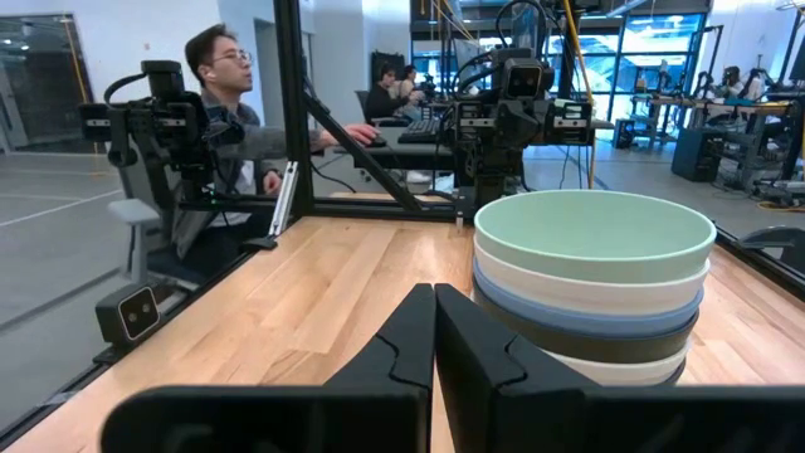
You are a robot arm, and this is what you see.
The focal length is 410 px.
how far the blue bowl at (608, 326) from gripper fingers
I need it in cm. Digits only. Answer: 15.8
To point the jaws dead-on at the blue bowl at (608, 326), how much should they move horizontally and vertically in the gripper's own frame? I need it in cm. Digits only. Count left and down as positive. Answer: (-10.4, 7.2)
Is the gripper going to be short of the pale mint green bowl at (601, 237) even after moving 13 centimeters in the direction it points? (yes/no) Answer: yes
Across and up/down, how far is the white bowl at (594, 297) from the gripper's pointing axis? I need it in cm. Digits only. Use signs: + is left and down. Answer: (-9.6, 5.7)
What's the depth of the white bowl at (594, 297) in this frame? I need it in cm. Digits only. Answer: 22.3
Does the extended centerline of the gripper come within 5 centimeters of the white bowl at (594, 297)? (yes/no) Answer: no
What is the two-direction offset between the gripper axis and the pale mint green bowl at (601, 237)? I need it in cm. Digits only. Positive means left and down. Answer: (-15.0, 6.3)
